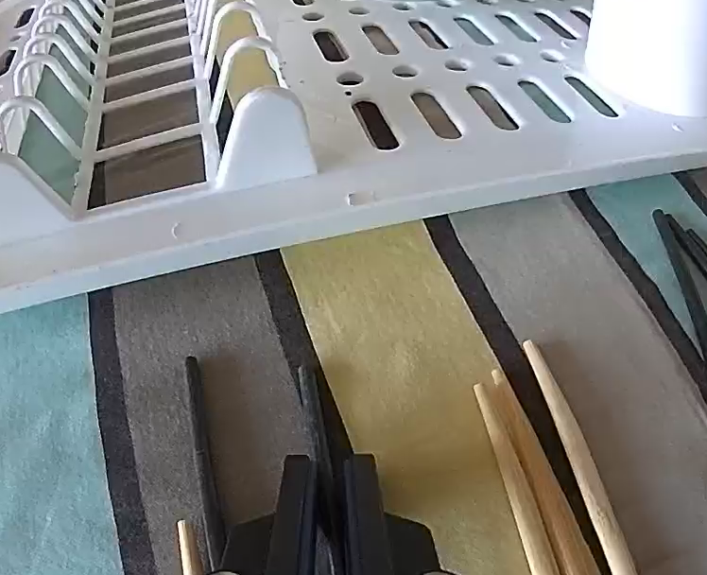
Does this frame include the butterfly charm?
No.
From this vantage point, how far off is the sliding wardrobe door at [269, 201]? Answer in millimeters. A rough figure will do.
I can't tell, because I don't see any sliding wardrobe door.
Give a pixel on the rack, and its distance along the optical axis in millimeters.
[245, 238], 159mm
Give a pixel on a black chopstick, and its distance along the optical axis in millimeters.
[314, 408], 138mm
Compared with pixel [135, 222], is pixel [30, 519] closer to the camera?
Yes.
